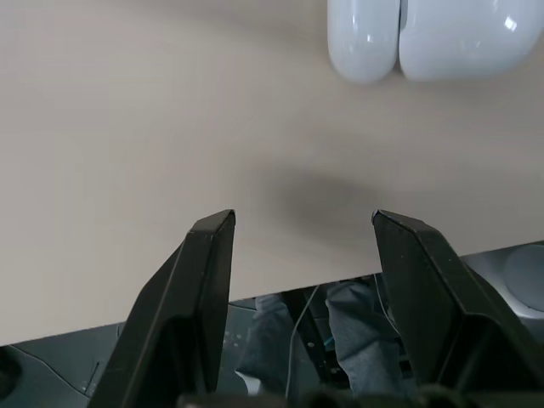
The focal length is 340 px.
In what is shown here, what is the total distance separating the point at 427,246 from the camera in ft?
0.240

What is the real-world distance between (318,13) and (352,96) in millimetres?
27

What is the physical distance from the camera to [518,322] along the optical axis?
2.36 inches

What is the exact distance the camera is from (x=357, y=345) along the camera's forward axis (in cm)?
73.2

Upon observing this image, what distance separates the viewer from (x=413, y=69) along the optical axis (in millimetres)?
98

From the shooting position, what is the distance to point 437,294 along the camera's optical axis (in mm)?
66

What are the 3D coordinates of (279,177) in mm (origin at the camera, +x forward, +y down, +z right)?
(118, -9, 2)

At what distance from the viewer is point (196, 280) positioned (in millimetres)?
66

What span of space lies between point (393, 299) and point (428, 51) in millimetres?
68

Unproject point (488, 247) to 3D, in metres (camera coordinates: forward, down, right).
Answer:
(0.123, 0.016, 0.080)

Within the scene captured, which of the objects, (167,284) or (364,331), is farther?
(364,331)

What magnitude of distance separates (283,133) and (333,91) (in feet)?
0.069

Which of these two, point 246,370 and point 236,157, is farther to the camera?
point 246,370

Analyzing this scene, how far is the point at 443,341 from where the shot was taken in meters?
0.065

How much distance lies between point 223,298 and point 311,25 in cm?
8.3

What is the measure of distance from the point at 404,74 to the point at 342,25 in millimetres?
25

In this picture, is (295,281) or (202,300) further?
(295,281)

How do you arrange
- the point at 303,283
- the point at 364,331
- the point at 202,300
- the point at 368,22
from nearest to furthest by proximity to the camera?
1. the point at 202,300
2. the point at 368,22
3. the point at 303,283
4. the point at 364,331

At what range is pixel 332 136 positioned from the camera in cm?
11.2

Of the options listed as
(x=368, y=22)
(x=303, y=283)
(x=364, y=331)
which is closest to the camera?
(x=368, y=22)

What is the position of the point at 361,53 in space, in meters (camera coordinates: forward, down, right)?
(0.095, -0.043, 0.025)

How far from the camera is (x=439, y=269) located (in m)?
0.067
